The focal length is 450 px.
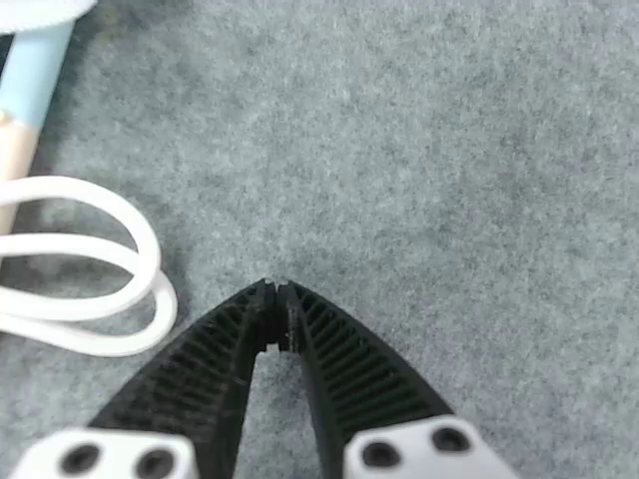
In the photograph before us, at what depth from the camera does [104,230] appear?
5.30 inches

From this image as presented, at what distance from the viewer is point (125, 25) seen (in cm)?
14.0

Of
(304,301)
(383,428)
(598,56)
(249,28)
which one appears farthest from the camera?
(598,56)

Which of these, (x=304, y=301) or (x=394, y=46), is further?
(x=394, y=46)

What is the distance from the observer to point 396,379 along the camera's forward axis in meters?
0.093

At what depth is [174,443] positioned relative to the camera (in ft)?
0.235

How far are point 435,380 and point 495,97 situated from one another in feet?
0.328

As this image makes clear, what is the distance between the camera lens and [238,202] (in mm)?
142

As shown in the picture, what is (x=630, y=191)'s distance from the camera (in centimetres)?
16.7

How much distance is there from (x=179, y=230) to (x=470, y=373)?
0.106 metres

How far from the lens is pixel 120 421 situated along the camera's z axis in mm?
81

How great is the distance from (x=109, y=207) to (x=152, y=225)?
0.051 feet

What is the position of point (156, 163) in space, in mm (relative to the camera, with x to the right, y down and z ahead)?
(-48, -22, 139)

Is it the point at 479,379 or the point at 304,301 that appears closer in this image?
the point at 304,301

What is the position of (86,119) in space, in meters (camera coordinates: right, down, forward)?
(-0.068, -0.034, 0.136)

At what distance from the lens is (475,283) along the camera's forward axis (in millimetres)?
154

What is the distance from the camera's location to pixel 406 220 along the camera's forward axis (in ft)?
0.497

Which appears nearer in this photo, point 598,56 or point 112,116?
point 112,116

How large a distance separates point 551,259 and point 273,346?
0.101 meters

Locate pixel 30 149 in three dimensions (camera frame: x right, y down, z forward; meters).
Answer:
(-0.078, -0.024, 0.126)

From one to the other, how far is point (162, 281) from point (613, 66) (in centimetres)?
17.8

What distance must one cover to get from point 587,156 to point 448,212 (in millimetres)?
58

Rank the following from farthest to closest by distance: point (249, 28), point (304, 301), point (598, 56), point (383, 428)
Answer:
point (598, 56) > point (249, 28) > point (304, 301) > point (383, 428)
